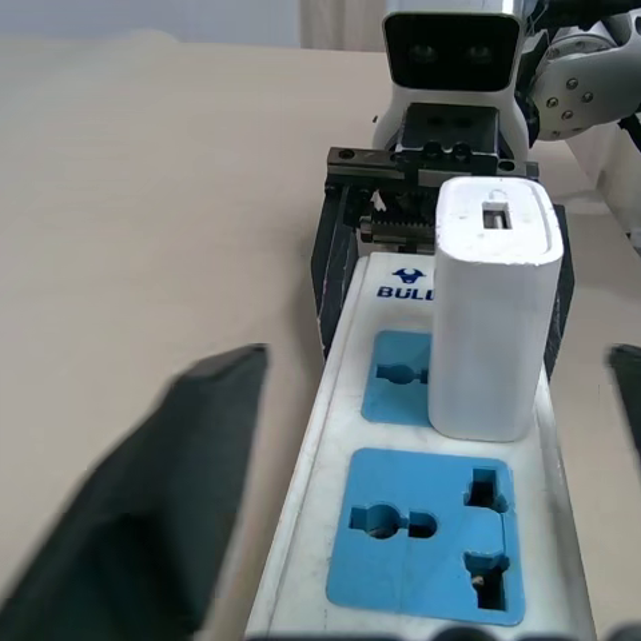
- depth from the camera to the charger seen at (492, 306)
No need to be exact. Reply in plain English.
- 10cm or so.
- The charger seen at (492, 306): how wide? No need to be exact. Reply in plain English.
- About 2cm, judging by the image.
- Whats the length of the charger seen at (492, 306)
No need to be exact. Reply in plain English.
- That's around 6cm.
